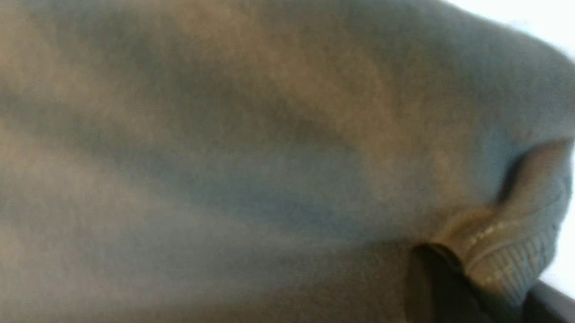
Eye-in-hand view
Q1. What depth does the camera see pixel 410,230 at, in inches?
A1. I'd say 5 in.

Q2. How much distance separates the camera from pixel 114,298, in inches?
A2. Its depth is about 5 in.

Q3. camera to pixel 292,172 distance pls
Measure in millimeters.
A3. I'd estimate 116 mm.

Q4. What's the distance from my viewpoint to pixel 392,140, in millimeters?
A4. I'd estimate 114 mm.

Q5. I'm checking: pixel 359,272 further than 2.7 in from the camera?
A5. Yes.

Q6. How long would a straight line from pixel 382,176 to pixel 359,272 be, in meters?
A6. The distance is about 0.03 m.

